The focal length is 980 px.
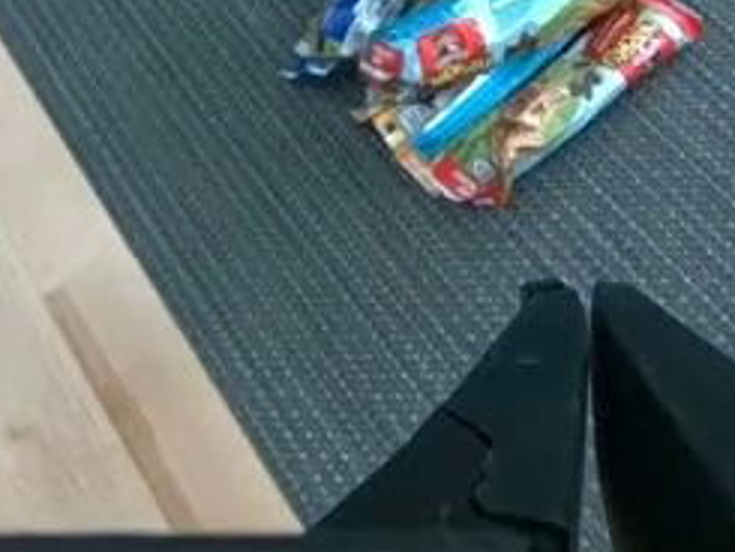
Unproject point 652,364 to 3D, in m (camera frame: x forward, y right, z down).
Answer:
(0.081, 0.024, 0.007)

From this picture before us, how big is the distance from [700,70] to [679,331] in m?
0.343

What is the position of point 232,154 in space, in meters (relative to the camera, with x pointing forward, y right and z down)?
(0.451, -0.059, -0.056)

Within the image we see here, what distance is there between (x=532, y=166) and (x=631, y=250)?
57mm

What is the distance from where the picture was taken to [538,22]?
15.13 inches

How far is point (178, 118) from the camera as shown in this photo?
0.467 metres

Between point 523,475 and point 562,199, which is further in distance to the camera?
point 562,199

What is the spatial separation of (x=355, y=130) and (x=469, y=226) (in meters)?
0.074

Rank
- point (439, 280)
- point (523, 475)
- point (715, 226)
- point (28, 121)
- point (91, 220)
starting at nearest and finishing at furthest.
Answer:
point (523, 475) < point (715, 226) < point (439, 280) < point (91, 220) < point (28, 121)

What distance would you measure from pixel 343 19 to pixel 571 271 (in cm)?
15.3

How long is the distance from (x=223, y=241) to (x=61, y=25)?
0.166 m

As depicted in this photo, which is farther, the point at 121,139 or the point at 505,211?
the point at 121,139

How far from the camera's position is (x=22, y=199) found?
18.66 inches

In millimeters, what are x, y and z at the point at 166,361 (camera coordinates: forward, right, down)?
(418, -80, 33)

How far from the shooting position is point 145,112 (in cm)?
47.4

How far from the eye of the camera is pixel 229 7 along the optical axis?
487 mm

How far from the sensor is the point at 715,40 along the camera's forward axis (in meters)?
0.402

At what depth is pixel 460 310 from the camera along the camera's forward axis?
0.389m

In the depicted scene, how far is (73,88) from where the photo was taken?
0.493 meters

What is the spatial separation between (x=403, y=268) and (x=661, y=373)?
1.067 feet

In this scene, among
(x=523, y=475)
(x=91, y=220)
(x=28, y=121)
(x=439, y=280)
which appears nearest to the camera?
(x=523, y=475)

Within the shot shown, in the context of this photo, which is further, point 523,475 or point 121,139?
point 121,139

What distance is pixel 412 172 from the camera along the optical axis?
405mm
